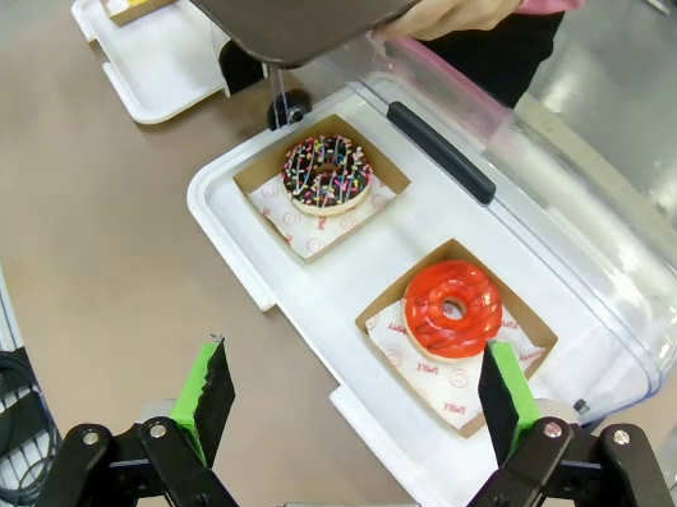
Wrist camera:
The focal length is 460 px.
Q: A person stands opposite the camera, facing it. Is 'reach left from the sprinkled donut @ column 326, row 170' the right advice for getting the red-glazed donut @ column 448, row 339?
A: Yes
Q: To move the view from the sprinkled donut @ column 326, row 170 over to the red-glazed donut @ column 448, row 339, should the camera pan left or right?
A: Right
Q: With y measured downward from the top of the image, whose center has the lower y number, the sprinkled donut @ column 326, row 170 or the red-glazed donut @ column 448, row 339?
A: The sprinkled donut
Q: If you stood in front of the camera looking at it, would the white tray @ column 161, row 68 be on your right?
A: Yes
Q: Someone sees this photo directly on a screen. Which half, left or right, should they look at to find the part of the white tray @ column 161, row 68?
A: Left
